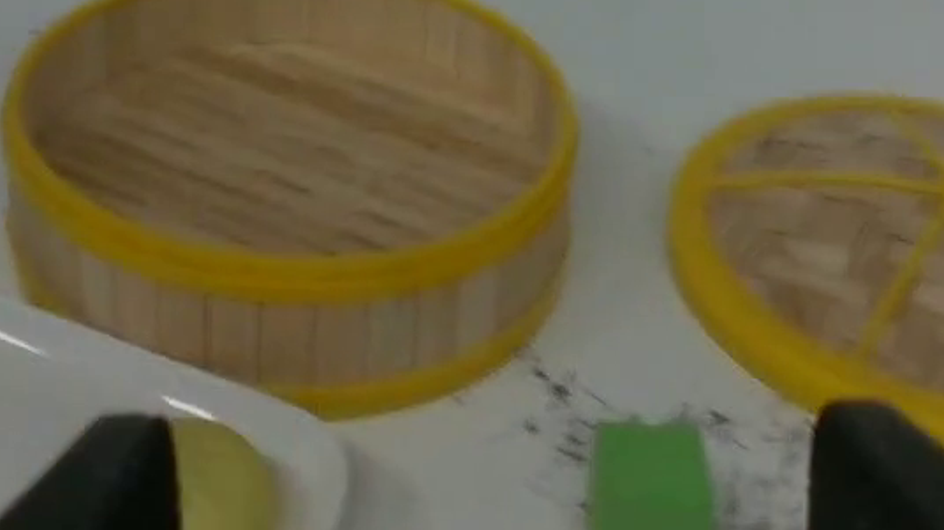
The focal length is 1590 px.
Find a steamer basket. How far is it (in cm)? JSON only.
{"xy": [289, 124], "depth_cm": 67.1}
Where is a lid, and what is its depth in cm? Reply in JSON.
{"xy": [930, 265], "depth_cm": 60.5}
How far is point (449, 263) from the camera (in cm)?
54.6
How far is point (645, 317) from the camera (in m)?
0.618
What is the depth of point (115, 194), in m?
0.620
